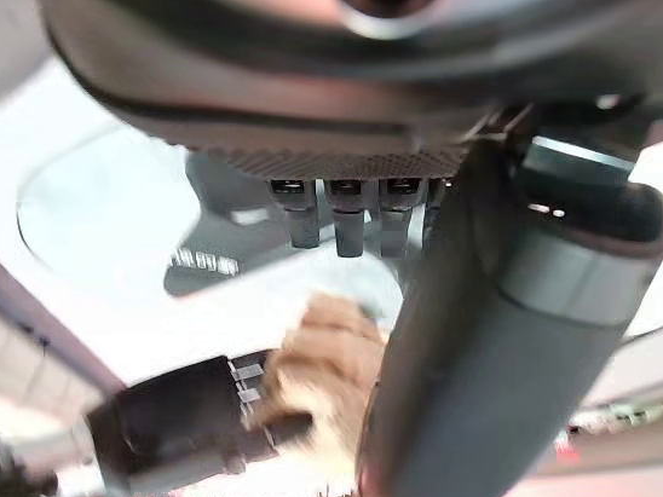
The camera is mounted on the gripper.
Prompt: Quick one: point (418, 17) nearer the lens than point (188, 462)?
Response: yes

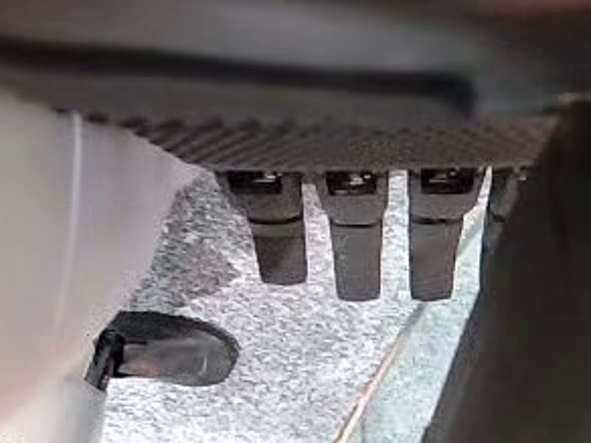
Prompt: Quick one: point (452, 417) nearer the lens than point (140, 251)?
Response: yes

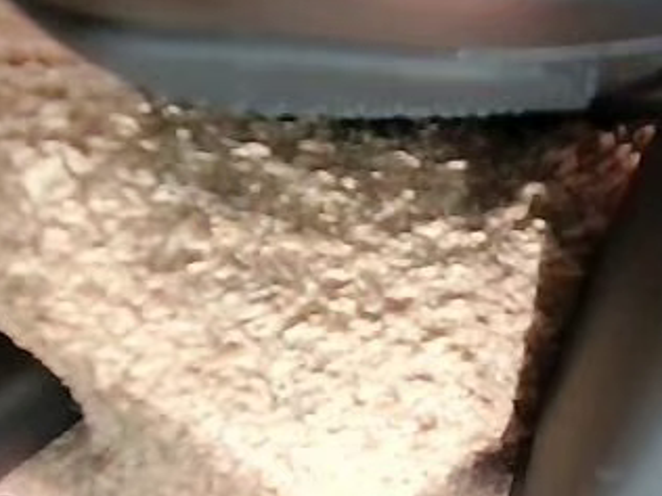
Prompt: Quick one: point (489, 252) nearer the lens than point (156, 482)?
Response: yes

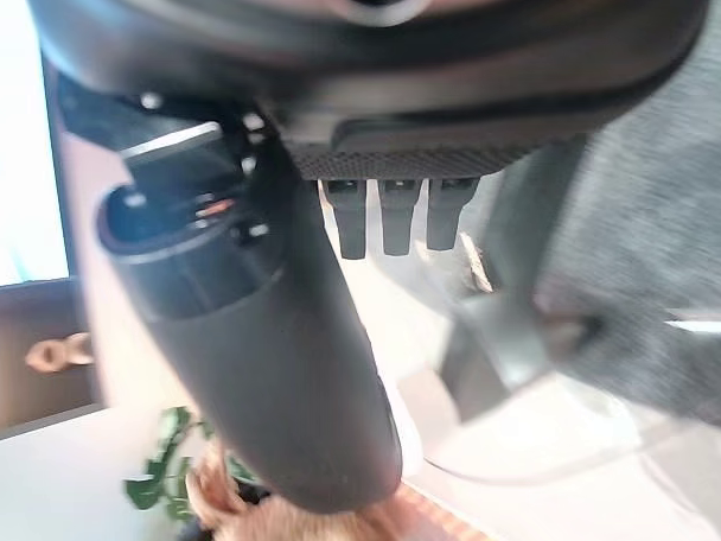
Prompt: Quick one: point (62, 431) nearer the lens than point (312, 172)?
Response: no

